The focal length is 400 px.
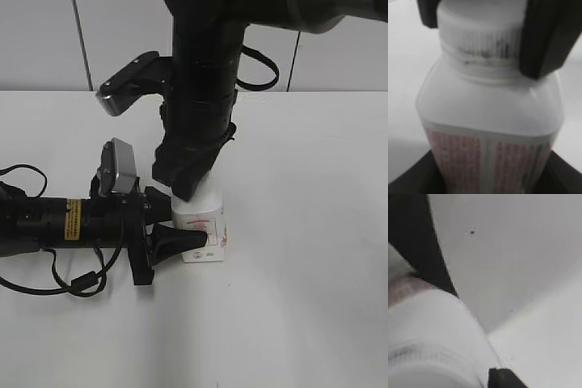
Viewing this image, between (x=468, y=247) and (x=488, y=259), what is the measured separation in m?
0.013

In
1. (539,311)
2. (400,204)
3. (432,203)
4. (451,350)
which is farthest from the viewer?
(539,311)

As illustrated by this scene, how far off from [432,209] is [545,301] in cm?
8.3

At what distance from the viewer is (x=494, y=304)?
0.769 ft

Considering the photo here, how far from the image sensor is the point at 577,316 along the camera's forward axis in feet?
0.804

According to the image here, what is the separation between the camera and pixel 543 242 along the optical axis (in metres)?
0.230

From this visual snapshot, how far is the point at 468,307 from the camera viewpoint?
0.762 ft

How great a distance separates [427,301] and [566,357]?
0.139 metres

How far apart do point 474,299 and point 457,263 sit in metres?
0.023

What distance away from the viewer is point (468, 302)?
0.232m

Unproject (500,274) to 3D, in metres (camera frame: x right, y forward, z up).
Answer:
(0.008, 0.230, 0.009)

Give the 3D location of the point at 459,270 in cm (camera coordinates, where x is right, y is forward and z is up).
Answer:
(-1.4, 22.6, 1.1)

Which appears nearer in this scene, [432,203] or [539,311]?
[432,203]

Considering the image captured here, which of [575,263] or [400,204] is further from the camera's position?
[575,263]

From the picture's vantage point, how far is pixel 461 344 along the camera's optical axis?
0.127 meters

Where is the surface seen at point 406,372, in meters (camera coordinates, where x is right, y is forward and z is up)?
(-0.021, 0.106, -0.022)

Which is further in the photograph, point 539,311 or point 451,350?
point 539,311

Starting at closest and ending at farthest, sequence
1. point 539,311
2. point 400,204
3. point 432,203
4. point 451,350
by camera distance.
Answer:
1. point 451,350
2. point 400,204
3. point 432,203
4. point 539,311

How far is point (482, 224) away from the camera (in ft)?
0.727

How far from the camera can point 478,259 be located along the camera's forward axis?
0.741ft

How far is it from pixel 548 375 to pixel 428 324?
0.143 m

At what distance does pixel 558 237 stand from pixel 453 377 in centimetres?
14.2

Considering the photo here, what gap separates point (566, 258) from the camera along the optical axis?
0.235 meters
